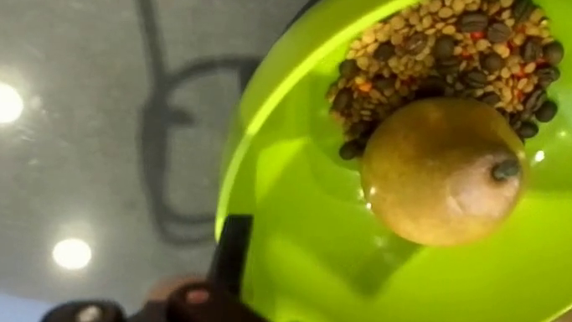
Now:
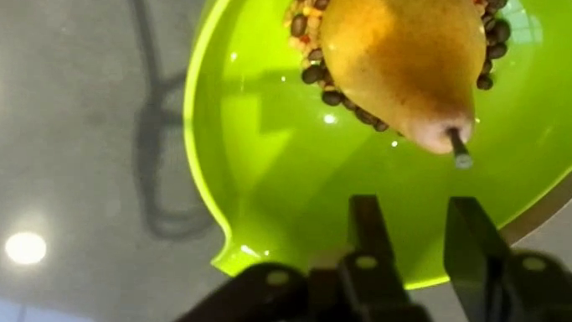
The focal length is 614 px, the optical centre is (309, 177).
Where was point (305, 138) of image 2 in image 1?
[343, 218]
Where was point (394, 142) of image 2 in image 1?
hidden
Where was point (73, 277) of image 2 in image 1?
hidden
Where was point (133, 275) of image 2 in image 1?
out of view
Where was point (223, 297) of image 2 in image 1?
on the gripper
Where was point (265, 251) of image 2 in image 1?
out of view
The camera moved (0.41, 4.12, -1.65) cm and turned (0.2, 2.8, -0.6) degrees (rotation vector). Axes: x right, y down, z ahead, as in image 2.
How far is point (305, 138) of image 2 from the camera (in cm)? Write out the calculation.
Same point in image 1: (343, 218)
Lens distortion: small
Without the rotation = (343, 218) rotated by (-0.2, -2.8, 0.6) degrees = (313, 220)
Shift in y = 220 - 138 = 82 px
Pixels from centre = 220 - 177 = 43 px
Depth = (focal length · move down - pixels from centre · move ahead) / shift = (614 · 4.12 - 43 · (-1.65)) / 82 = (2529.68 - (-70.95)) / 82 = 2600.63 / 82 = 31.7 cm
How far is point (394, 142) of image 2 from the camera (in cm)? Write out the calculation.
Same point in image 1: hidden, so can't triangulate
Depth by eye ≈ 33.0 cm
